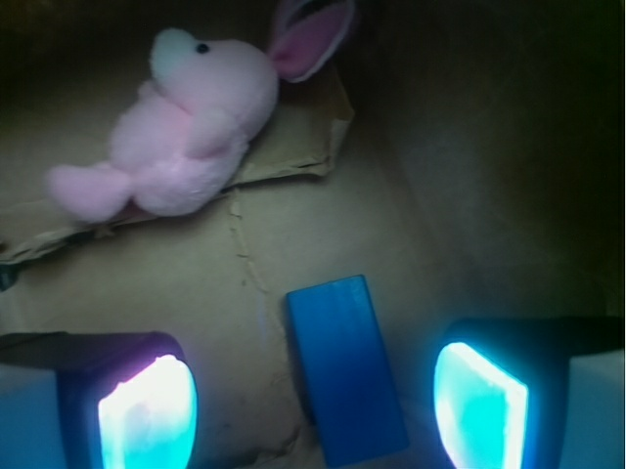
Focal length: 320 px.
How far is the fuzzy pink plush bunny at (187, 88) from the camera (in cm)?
10.0
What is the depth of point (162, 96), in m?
0.101
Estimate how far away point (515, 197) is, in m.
0.100
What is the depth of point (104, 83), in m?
0.131
